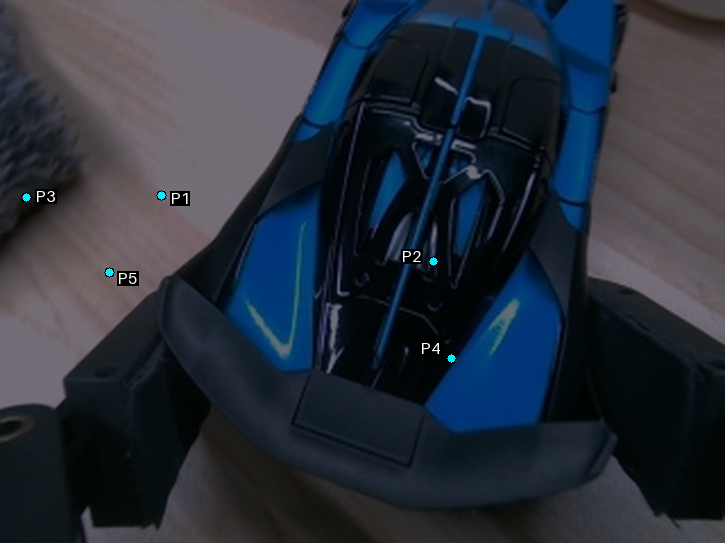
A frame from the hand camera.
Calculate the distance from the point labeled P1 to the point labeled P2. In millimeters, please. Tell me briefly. approx 79 millimetres
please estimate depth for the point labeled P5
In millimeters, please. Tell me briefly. Somewhere near 112 millimetres.
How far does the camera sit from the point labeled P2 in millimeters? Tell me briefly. 75 millimetres or so.
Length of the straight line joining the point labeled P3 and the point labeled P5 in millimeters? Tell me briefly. 29 millimetres
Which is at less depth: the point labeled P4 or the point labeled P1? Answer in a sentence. That would be the point labeled P4.
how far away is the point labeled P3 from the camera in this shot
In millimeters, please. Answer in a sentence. I'd estimate 115 millimetres.
